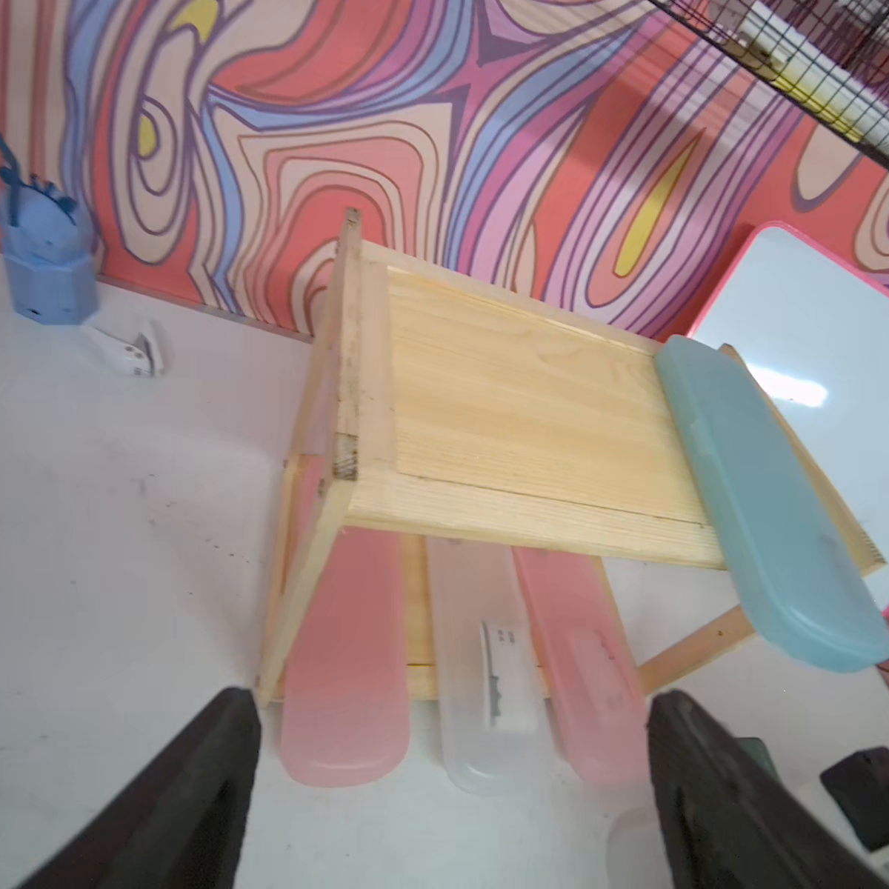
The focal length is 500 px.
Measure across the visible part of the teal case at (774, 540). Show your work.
Physical size ~ 19.9 cm
Edge pixels: (667, 341), (844, 671)
Size in the image = sqrt((844 - 667)**2 + (671 - 341)**2) = 374 px
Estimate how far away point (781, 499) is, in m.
0.267
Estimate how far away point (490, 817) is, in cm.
33.0
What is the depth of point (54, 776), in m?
0.260
